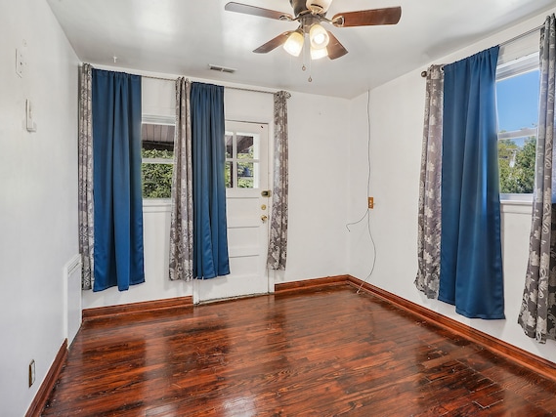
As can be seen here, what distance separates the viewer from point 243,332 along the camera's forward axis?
110 inches

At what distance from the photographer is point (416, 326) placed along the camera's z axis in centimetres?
288

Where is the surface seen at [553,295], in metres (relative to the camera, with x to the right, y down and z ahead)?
(1.85, 0.58, 2.00)

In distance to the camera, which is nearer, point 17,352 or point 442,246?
point 17,352

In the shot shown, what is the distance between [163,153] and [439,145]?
9.28 ft

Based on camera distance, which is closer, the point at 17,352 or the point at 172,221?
the point at 17,352

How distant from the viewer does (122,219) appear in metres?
3.08

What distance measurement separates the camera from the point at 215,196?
3423 millimetres

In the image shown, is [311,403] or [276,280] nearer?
[311,403]

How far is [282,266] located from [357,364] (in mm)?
1698

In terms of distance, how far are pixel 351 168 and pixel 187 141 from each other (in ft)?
7.29

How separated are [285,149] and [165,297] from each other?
217cm

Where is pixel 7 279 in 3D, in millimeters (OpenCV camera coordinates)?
(-1244, 328, 1453)

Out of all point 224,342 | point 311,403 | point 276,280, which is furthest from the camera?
point 276,280

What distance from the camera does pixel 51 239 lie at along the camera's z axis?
6.92 ft

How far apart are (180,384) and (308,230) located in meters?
2.45

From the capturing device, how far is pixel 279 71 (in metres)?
3.26

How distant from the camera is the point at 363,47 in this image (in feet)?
8.76

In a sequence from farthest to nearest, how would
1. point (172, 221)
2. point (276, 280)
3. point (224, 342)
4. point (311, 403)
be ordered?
point (276, 280) → point (172, 221) → point (224, 342) → point (311, 403)

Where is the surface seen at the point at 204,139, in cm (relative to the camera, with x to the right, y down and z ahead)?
(-80, -76, 337)

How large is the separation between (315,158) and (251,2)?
226 centimetres

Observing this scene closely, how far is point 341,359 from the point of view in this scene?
2314mm

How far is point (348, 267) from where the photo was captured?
4.31 meters
